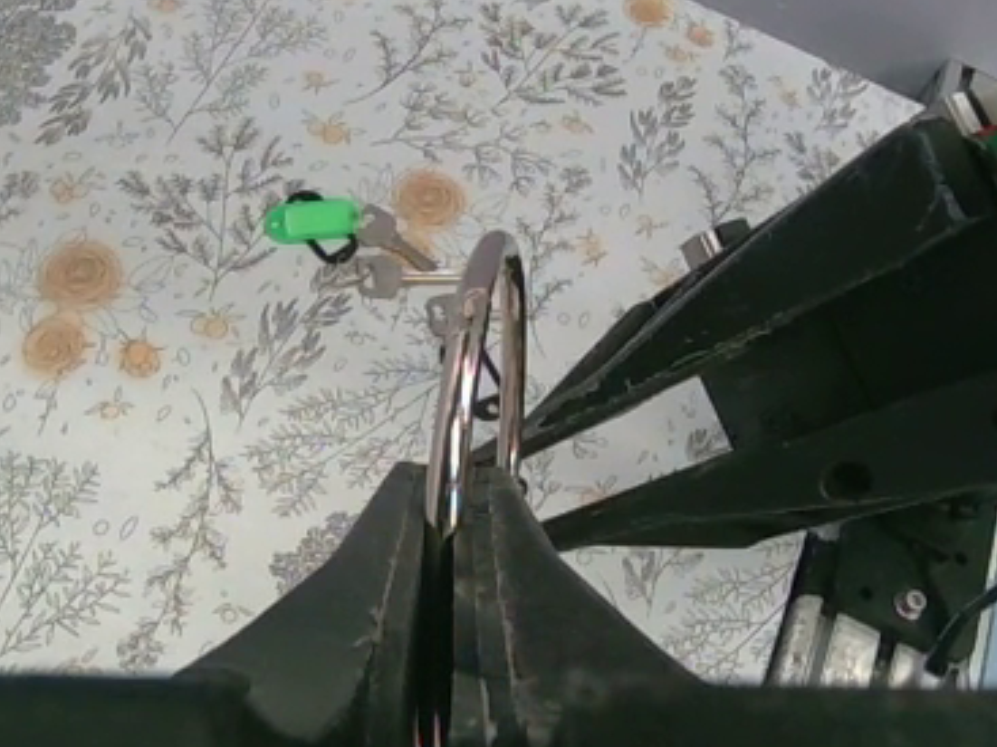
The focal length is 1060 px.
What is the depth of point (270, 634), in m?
0.085
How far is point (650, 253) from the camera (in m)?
0.577
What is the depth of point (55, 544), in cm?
44.0
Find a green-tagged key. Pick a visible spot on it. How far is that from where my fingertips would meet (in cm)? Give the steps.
Where the fingertips would meet: at (436, 489), depth ≈ 14.9 cm
Green-tagged key: at (332, 218), depth ≈ 54.3 cm
Forward = object depth - fingertip depth = 54.3 - 14.9 = 39.4 cm
Right of the fingertips ≈ -6.3 cm
Down from the fingertips ≈ -8.9 cm
Distance = √(forward² + right² + down²) = √(39.4² + (-6.3)² + (-8.9)²) = 40.9 cm
